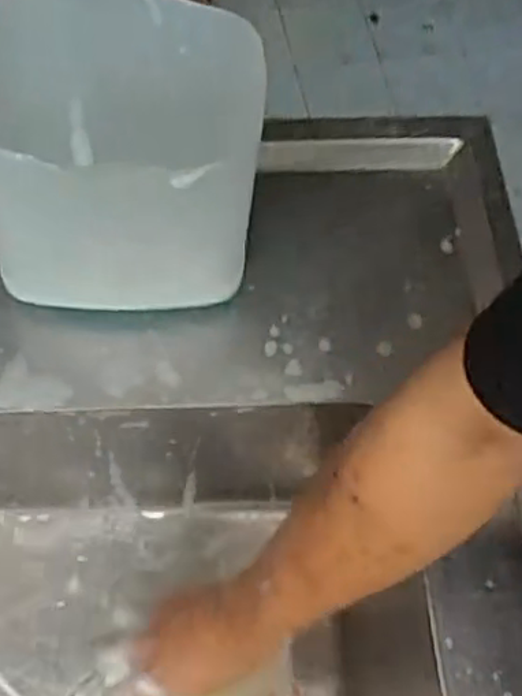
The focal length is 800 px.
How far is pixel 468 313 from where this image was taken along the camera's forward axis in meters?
0.680

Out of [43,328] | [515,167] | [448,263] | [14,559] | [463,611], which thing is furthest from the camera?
[515,167]

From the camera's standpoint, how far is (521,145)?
1969mm

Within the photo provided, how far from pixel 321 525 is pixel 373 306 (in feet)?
0.801

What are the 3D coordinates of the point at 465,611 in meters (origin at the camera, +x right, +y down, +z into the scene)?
(0.137, 0.181, 0.576)

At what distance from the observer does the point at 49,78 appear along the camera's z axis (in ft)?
1.802

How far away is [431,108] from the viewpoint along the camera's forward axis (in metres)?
2.060

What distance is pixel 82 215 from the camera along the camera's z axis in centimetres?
59.5

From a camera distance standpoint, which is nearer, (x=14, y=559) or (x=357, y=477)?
(x=357, y=477)

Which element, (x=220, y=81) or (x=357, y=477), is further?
(x=220, y=81)

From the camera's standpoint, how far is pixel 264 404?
630 mm

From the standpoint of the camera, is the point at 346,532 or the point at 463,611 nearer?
the point at 346,532

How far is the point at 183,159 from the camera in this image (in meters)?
0.638

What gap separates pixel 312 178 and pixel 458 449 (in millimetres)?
357

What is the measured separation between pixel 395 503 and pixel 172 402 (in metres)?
0.221

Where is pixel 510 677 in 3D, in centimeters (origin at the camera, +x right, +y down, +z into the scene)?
(16.4, 22.1, 56.6)

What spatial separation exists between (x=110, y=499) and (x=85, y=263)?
348mm

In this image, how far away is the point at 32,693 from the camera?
2.596ft

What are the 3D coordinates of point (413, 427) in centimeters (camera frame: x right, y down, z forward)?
(7.8, 4.1, 43.4)

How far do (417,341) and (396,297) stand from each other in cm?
4.2

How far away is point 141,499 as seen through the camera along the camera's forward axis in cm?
85.5

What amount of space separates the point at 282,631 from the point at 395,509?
0.494 ft

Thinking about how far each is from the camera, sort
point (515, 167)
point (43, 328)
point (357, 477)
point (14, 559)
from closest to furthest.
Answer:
point (357, 477)
point (43, 328)
point (14, 559)
point (515, 167)
